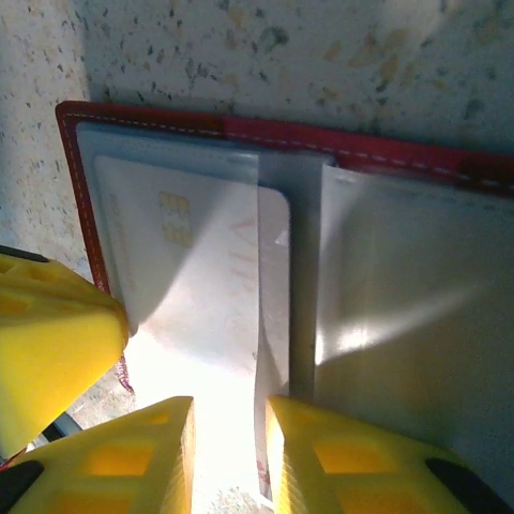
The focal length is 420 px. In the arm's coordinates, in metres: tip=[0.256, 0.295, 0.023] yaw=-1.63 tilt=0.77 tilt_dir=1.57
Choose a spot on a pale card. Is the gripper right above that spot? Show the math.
Pale card: at (192, 278)
Where the gripper would land: (253, 398)
Gap right in the picture ≈ -0.017 m
Gap up in the picture ≈ 0.026 m
Picture right, in the arm's axes = (cos(yaw), sin(yaw)) = (cos(-1.63), sin(-1.63)) = (-0.059, -0.998)
Picture up, in the arm's axes = (-sin(yaw), cos(yaw)) = (0.998, -0.059)
Move = gap right · picture right + gap up · picture up = -0.017 · (-0.059, -0.998) + 0.026 · (0.998, -0.059) = (0.027, 0.015) m
New position = tip + move = (0.256, 0.295) + (0.027, 0.015) = (0.283, 0.310) m
Distance to move = √(0.027² + 0.015²) = 0.031 m
Lined up (within 0.02 m)? 0.031 ≥ 0.02, so no
